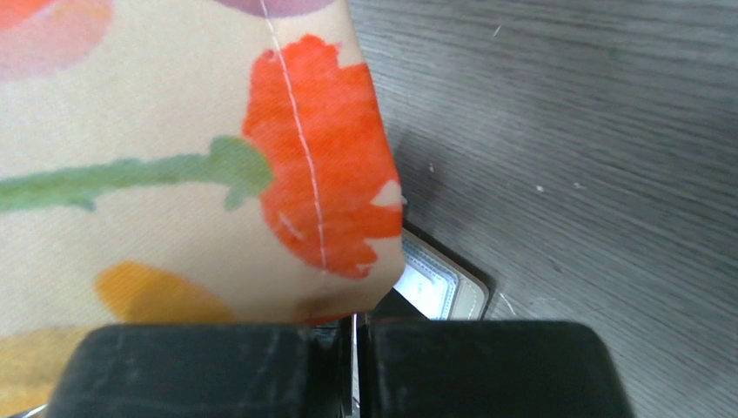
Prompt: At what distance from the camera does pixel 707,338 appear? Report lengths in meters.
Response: 0.100 meters

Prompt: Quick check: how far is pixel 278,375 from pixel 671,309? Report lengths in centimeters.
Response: 11.9 centimeters

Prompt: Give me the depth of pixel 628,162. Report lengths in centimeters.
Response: 10.0 centimeters

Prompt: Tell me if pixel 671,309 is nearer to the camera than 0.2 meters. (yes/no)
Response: Yes

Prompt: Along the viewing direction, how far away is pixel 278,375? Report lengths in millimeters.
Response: 32 millimeters

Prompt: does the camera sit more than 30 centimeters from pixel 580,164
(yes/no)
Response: No

